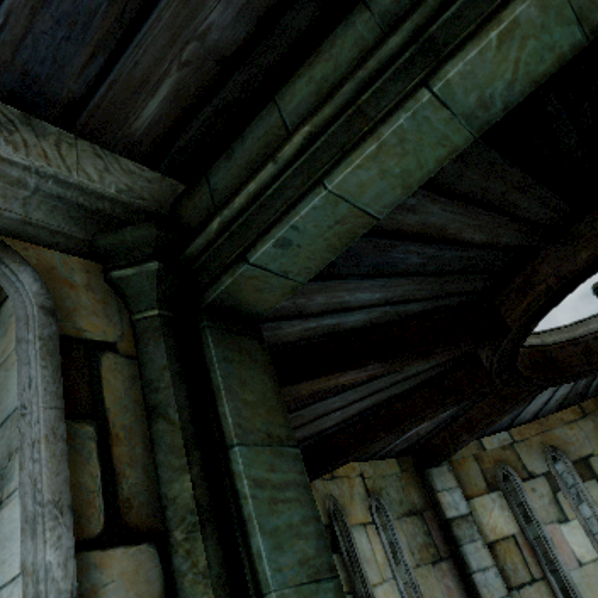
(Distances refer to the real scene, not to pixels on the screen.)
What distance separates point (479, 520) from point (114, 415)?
745 cm

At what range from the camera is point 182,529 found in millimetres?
1846

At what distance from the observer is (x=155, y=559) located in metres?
1.77

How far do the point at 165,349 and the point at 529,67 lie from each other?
68.5 inches

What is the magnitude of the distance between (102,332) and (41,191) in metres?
0.63

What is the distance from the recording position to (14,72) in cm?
218

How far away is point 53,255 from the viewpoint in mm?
2224

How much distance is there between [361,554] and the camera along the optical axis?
6.63 m

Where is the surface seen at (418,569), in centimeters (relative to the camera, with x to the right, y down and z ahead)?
(157, 353, 711)

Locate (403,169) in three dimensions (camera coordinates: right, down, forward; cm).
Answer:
(42, -52, 215)

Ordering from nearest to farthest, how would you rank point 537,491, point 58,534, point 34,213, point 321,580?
point 58,534 → point 321,580 → point 34,213 → point 537,491

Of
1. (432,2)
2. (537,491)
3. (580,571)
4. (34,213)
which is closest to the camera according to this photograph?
(432,2)

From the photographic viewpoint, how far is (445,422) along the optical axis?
7382 millimetres

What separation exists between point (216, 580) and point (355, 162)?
1.53 meters

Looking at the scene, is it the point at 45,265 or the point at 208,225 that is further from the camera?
the point at 208,225

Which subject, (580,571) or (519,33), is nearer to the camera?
(519,33)

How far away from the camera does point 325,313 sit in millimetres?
4003

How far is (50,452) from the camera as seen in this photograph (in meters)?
1.69

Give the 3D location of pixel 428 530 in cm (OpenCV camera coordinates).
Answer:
(182, 323, 759)

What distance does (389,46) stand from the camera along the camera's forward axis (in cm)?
185

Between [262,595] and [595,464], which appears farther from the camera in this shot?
[595,464]

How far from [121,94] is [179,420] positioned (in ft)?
4.71

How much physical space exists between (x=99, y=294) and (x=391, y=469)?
259 inches
